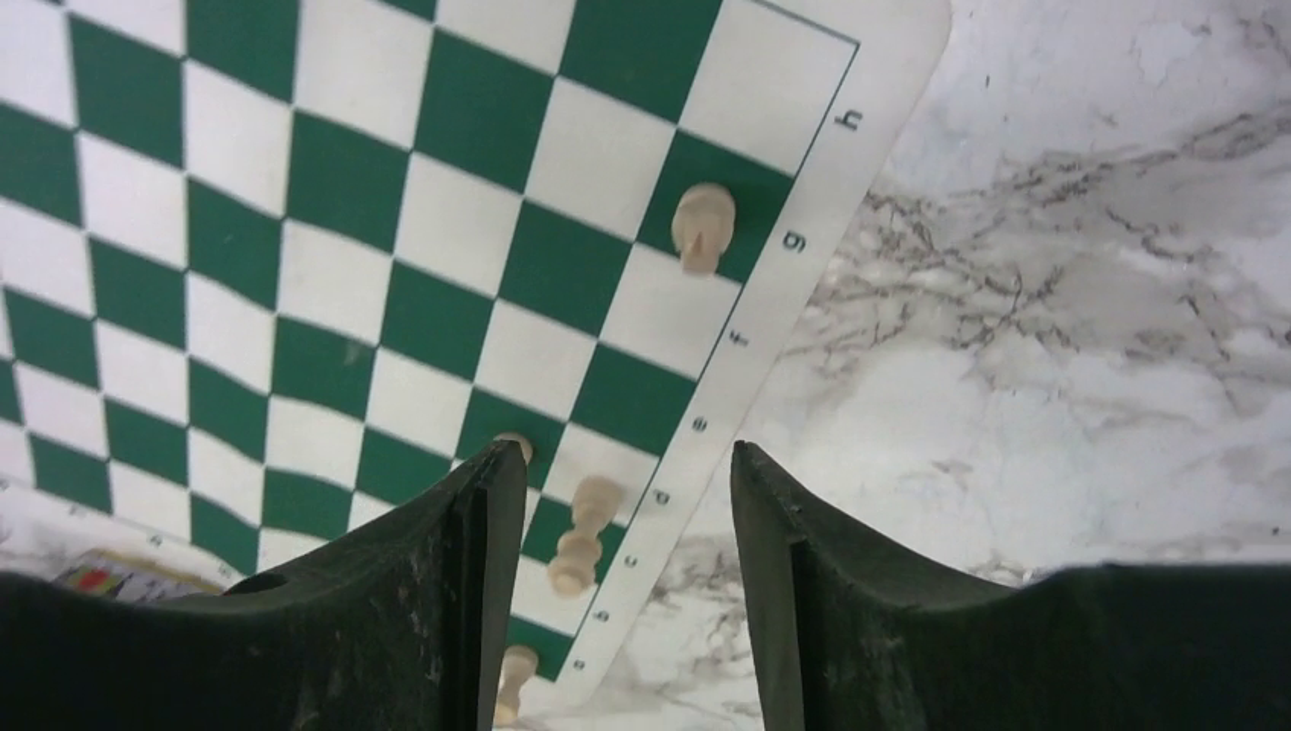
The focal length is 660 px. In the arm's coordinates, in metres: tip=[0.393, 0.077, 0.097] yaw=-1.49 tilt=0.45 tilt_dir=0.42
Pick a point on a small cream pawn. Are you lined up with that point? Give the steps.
Small cream pawn: pixel (599, 495)
Where the gripper would land: (670, 323)
Error right in the image ≈ -0.027 m
Error up in the image ≈ -0.070 m
Image right, in the arm's axes = (cos(yaw), sin(yaw)) = (cos(-1.49), sin(-1.49)) = (0.081, -0.997)
Image up, in the arm's axes = (-sin(yaw), cos(yaw)) = (0.997, 0.081)
Move = error right × image right + error up × image up = -0.027 × (0.081, -0.997) + (-0.070) × (0.997, 0.081) = (-0.072, 0.021) m
New position = tip + move = (0.393, 0.077) + (-0.072, 0.021) = (0.321, 0.098) m
Length of the move = √((-0.072)² + 0.021²) = 0.075 m
Lined up (within 0.02 m)? 0.075 ≥ 0.02, so no
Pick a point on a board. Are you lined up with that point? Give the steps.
Board: pixel (347, 277)
Where the gripper would land: (670, 323)
Error right in the image ≈ -0.111 m
Error up in the image ≈ 0.012 m
Image right, in the arm's axes = (cos(yaw), sin(yaw)) = (cos(-1.49), sin(-1.49)) = (0.081, -0.997)
Image up, in the arm's axes = (-sin(yaw), cos(yaw)) = (0.997, 0.081)
Move = error right × image right + error up × image up = -0.111 × (0.081, -0.997) + 0.012 × (0.997, 0.081) = (0.003, 0.112) m
New position = tip + move = (0.393, 0.077) + (0.003, 0.112) = (0.396, 0.189) m
Length of the move = √(0.003² + 0.112²) = 0.112 m
Lined up (within 0.02 m)? 0.112 ≥ 0.02, so no
